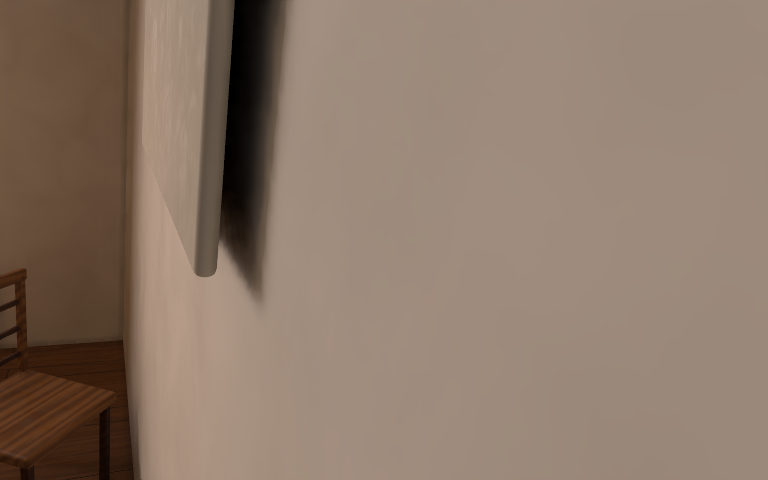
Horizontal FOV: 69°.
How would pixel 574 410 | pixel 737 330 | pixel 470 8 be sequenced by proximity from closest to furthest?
pixel 737 330 < pixel 574 410 < pixel 470 8

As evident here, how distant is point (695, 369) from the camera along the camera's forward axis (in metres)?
0.16

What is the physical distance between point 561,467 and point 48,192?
365.8cm

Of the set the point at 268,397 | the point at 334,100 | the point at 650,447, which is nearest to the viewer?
the point at 650,447

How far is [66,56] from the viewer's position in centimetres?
307.1

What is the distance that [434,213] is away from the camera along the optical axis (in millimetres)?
279

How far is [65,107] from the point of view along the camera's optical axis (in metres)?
3.14

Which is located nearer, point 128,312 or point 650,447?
point 650,447

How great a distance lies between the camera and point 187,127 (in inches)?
24.87

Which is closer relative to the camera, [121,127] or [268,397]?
[268,397]

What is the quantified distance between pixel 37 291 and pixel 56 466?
126.2 cm

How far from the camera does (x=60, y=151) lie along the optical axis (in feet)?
10.49

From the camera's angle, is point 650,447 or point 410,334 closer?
point 650,447

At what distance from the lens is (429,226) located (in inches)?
11.13

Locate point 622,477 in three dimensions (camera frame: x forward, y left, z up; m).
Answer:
(0.178, -0.076, -0.076)

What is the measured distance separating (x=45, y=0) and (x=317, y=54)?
3.27 metres

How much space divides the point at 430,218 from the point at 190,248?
1.316 ft

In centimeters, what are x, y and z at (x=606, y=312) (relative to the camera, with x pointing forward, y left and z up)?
(18.4, -7.3, -2.4)

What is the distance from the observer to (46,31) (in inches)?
118.02

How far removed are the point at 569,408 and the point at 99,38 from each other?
3554 mm

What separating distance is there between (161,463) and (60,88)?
2500mm

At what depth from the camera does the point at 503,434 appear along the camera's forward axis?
9.07 inches

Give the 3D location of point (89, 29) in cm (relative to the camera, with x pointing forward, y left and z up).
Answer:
(307.9, 162.6, 116.2)
